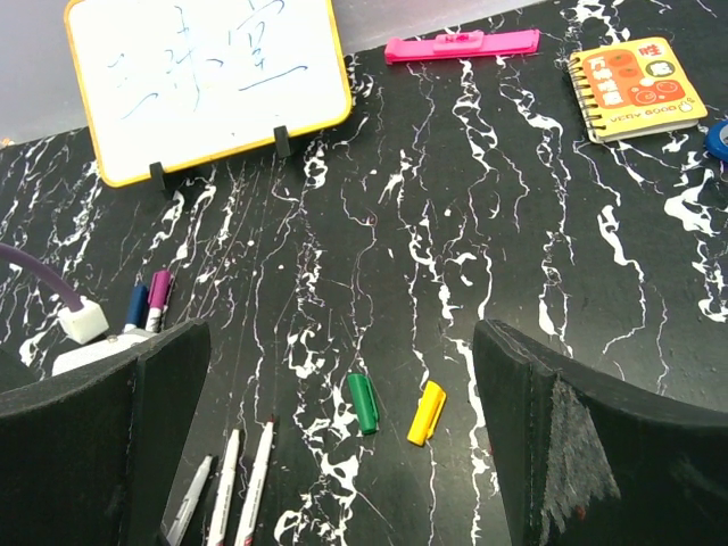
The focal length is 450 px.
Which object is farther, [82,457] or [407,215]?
[407,215]

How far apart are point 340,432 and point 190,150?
0.33 meters

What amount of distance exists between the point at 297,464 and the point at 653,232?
303 mm

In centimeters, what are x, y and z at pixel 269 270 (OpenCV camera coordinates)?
(-8.7, -0.6, 40.8)

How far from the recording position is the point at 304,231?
16.44 inches

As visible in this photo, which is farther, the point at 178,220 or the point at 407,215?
the point at 178,220

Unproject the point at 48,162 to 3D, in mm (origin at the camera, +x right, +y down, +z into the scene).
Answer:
(-447, -163, 625)

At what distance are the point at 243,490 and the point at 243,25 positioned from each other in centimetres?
43.3

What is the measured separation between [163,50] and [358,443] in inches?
17.56

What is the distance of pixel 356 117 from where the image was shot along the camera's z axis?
1.551 feet

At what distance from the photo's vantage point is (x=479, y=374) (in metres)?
0.14

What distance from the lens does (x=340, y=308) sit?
366 millimetres

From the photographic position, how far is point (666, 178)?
335 millimetres

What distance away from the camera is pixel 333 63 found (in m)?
0.44

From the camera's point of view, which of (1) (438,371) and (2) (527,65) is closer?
(1) (438,371)

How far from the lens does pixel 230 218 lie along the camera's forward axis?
17.97 inches

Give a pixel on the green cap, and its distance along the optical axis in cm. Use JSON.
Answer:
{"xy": [364, 403], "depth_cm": 31.3}

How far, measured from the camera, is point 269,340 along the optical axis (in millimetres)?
372
